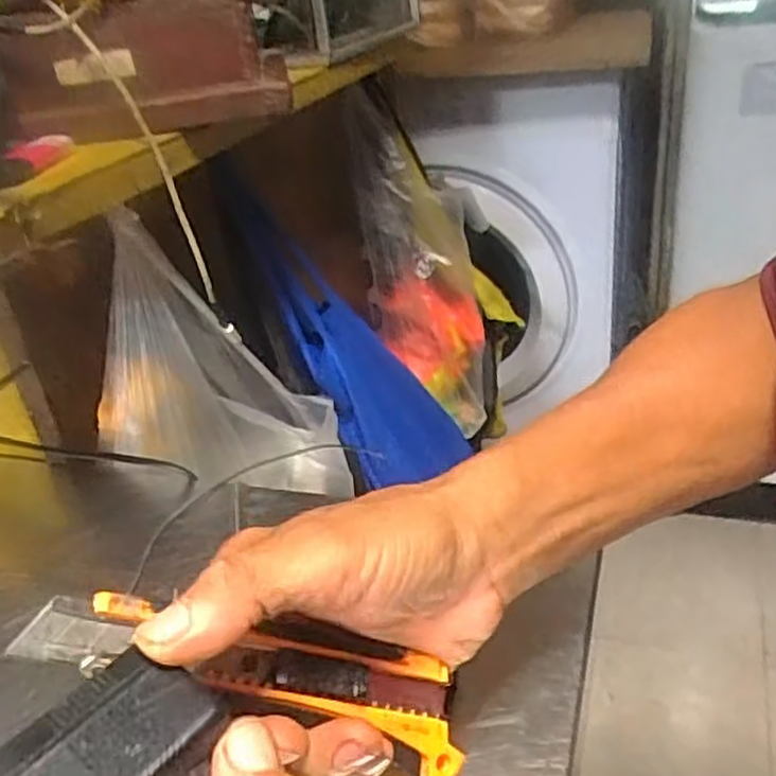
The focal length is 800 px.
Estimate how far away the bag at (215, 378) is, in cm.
58.8
